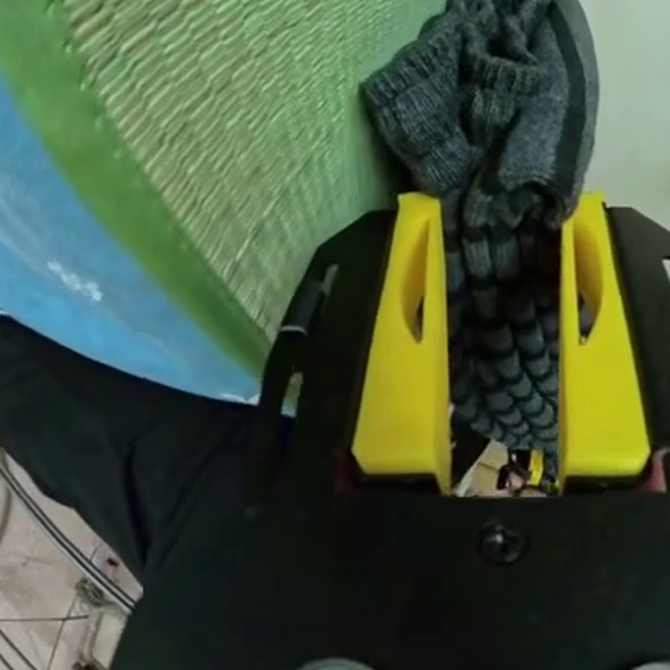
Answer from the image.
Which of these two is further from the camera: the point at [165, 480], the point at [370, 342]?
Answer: The point at [165, 480].
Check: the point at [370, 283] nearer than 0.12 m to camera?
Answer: Yes.
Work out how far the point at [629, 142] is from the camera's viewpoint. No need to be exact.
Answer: 0.92 m.
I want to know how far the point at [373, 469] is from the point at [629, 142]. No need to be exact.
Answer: 1.27 m.
